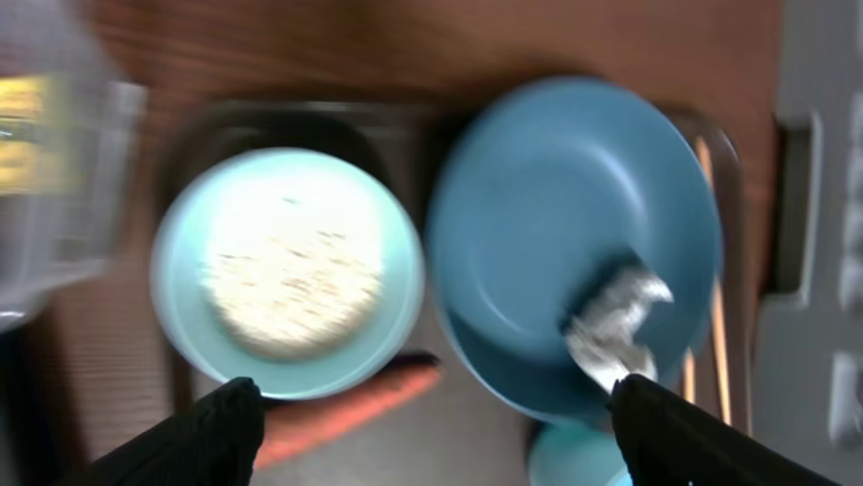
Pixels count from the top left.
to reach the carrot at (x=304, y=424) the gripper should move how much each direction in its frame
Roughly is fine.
The end effector reaches the carrot at (x=304, y=424) with its fingertips after moving 7cm to the left, 12cm down and 10cm forward.
